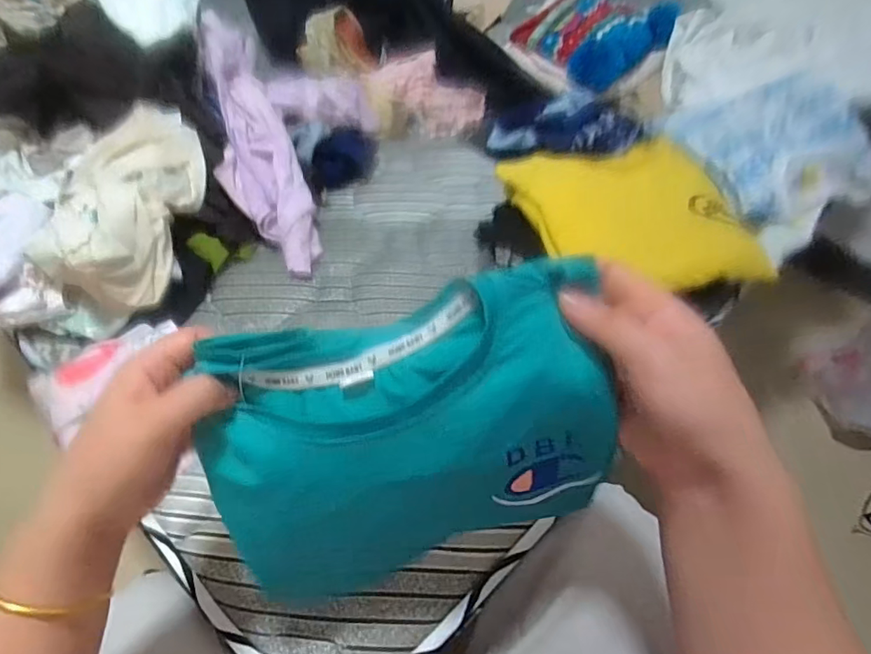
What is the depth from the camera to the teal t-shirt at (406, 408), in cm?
31.3
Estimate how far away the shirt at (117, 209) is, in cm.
60.6
